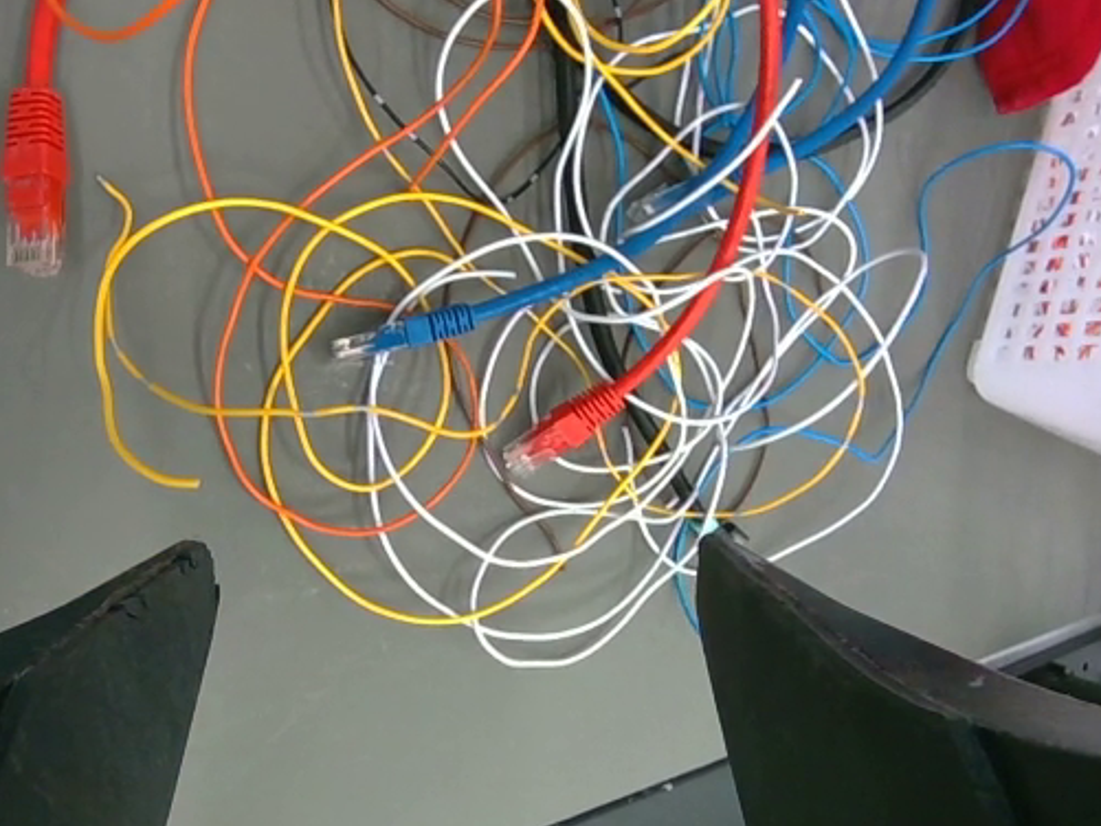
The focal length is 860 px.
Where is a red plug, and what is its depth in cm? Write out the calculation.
Location: (36, 157)
Opposite edges: (35, 86), (35, 275)
Span in the image = 275 - 86 = 189 px
Real span ~ 4.5 cm
Depth = focal length * real span / span in the image = 860 * 4.5 / 189 = 20.5 cm
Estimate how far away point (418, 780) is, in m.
0.302
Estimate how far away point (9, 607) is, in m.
0.227
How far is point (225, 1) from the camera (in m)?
0.228
